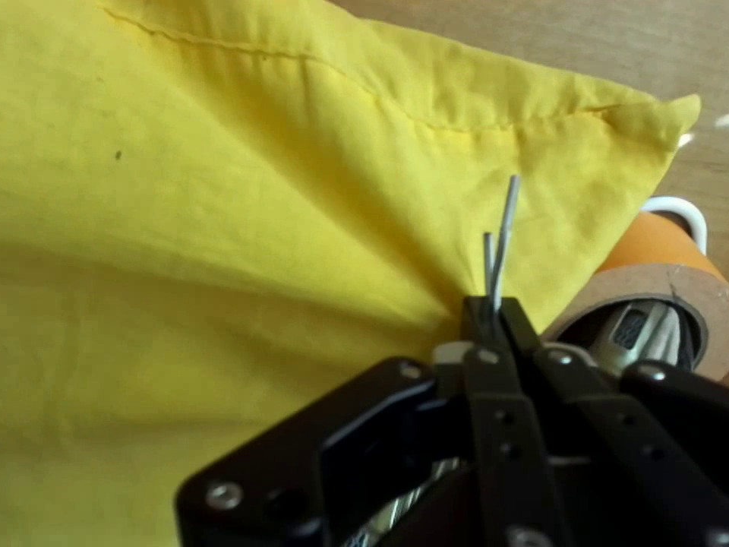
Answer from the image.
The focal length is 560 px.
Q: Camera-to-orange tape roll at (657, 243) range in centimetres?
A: 25.0
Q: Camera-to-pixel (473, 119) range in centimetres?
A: 21.0
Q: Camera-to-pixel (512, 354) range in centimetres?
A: 13.3
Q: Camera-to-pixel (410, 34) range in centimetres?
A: 21.0
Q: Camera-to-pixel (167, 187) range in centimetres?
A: 19.2
